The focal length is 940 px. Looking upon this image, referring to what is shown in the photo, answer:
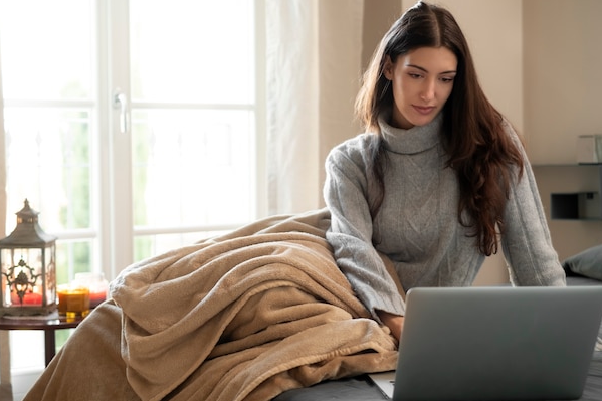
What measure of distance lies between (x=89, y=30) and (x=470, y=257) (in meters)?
1.89

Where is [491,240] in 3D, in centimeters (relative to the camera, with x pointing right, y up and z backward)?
(42, -9, -205)

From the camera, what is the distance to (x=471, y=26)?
380cm

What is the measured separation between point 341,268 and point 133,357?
482mm

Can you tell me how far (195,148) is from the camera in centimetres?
365

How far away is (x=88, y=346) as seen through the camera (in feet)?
6.70

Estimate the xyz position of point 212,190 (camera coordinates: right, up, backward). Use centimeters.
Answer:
(-35, 4, -370)

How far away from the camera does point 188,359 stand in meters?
1.84

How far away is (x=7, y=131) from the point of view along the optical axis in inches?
129

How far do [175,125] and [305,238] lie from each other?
1.61 metres

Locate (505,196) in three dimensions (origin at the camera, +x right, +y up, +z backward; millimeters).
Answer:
(446, 9, -2051)

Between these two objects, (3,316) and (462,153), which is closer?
(462,153)

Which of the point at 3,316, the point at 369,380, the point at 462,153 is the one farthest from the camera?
the point at 3,316

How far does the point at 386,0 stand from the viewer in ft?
12.3

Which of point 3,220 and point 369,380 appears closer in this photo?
point 369,380

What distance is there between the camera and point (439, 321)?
56.5 inches

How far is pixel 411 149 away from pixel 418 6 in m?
0.33

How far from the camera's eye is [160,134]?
3.58 meters

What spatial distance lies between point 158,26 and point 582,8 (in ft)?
5.50

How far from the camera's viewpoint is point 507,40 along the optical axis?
3925mm

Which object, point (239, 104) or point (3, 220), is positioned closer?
point (3, 220)

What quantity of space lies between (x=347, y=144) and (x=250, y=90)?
4.99 ft

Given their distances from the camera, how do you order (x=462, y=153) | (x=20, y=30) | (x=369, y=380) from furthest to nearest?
(x=20, y=30) → (x=462, y=153) → (x=369, y=380)
